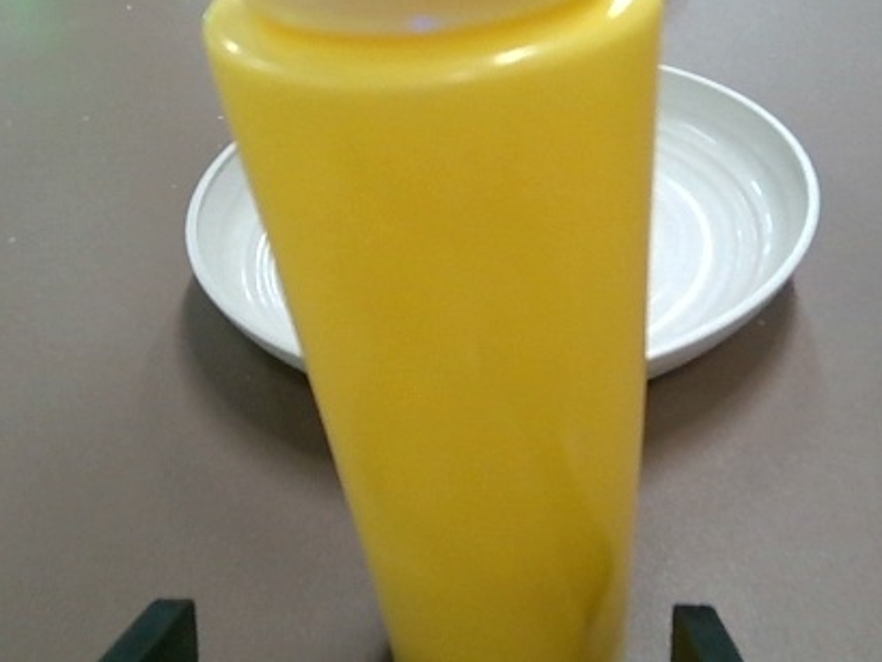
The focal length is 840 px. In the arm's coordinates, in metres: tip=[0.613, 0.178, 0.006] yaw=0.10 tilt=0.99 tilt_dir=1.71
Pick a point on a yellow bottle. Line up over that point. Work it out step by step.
Yellow bottle: at (432, 37)
Spot straight below the gripper: (442, 624)
Error right in the picture: about 0.014 m
Error up in the picture: about -0.015 m (measured parallel to the ground, though from here the point appears above the landing spot)
Picture right, in the arm's axes = (cos(yaw), sin(yaw)) = (cos(0.10), sin(0.10)) = (0.995, 0.100)
Picture up, in the arm's axes = (-sin(yaw), cos(yaw)) = (-0.100, 0.995)
Move = error right * picture right + error up * picture up = 0.014 * (0.995, 0.100) + (-0.015) * (-0.100, 0.995) = (0.015, -0.014) m
Target = tip + move = (0.613, 0.178) + (0.015, -0.014) = (0.628, 0.164) m
Distance to move = sqrt(0.015^2 + (-0.014)^2) = 0.021 m
Lined up to begin with (within 0.02 m)? 0.021 >= 0.02, so no
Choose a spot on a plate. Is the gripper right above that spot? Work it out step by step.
Plate: at (734, 225)
Spot straight below the gripper: (442, 624)
Error right in the picture: about 0.089 m
Error up in the picture: about 0.136 m
Picture right, in the arm's axes = (cos(yaw), sin(yaw)) = (cos(0.10), sin(0.10)) = (0.995, 0.100)
Picture up, in the arm's axes = (-sin(yaw), cos(yaw)) = (-0.100, 0.995)
Move = error right * picture right + error up * picture up = 0.089 * (0.995, 0.100) + 0.136 * (-0.100, 0.995) = (0.075, 0.144) m
Target = tip + move = (0.613, 0.178) + (0.075, 0.144) = (0.688, 0.322) m
Distance to move = sqrt(0.075^2 + 0.144^2) = 0.162 m
Lined up (within 0.02 m)? 0.162 >= 0.02, so no
